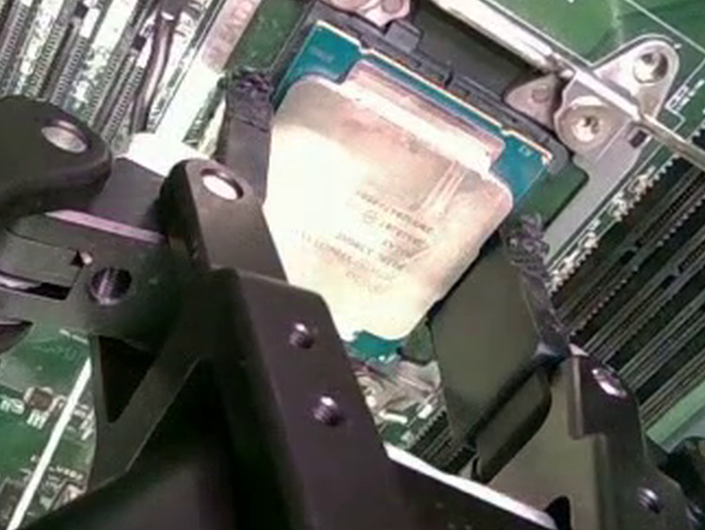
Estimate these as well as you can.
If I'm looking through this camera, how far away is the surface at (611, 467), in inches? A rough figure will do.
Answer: Along the camera's viewing axis, the surface at (611, 467) is 4 in out.
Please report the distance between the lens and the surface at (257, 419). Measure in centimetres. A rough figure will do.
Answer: Relative to the camera, the surface at (257, 419) sits at a depth of 7 cm.
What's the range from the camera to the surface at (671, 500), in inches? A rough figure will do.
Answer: The surface at (671, 500) is at a depth of 4 in.
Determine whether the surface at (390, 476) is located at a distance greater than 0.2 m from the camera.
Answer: No.
